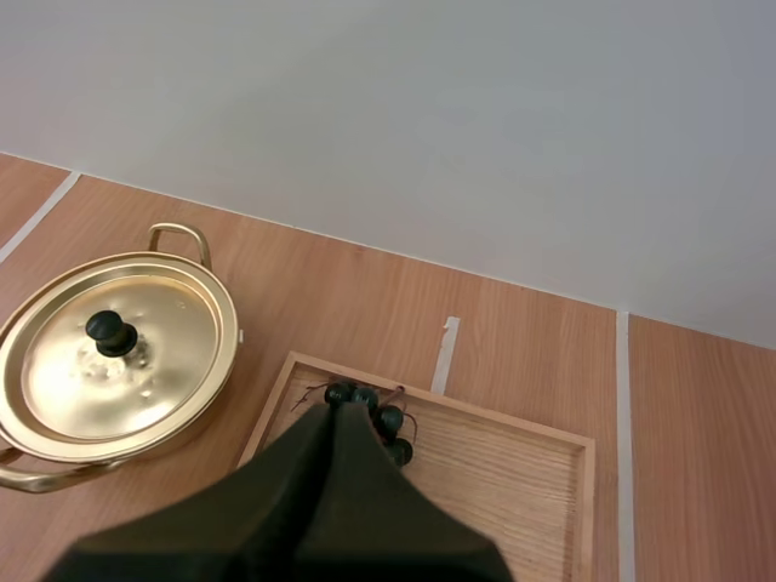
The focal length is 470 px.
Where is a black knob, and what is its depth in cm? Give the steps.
Pixel: (114, 336)
Edge pixels: (92, 315), (127, 351)
Size in the image = √((127 - 92)² + (351 - 315)²) = 50 px
Physical size ≈ 3.3 cm
Distance from the camera = focal length × physical size / size in the image = 470 × 3.3 / 50 = 31.0 cm
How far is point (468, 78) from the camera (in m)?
0.321
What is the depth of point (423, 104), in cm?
34.7
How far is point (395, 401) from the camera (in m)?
0.395
